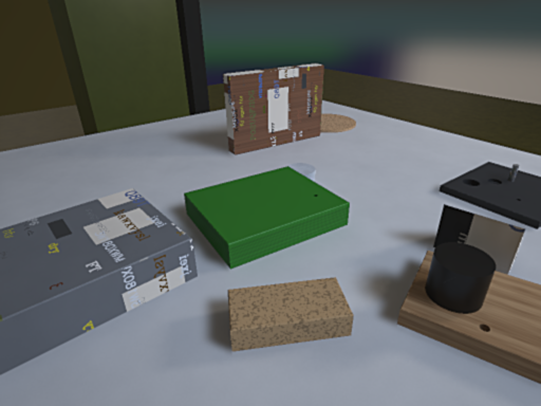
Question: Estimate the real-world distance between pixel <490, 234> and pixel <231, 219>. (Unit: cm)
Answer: about 20.2 cm

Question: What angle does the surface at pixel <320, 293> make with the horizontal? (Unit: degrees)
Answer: about 0°

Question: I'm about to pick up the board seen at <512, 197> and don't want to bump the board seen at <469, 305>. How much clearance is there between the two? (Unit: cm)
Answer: about 10.5 cm

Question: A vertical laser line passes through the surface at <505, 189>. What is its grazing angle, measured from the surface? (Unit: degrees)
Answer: about 89°

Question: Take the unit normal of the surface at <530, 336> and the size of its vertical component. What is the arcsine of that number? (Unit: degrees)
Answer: about 90°

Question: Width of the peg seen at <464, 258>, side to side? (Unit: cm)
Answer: about 3.5 cm

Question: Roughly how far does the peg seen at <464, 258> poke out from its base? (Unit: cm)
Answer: about 2.9 cm

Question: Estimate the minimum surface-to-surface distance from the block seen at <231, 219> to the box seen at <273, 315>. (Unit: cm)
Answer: about 4.3 cm

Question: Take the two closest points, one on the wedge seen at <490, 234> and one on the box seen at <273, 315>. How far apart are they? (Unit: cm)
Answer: about 11.0 cm

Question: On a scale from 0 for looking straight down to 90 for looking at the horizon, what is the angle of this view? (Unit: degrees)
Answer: about 61°

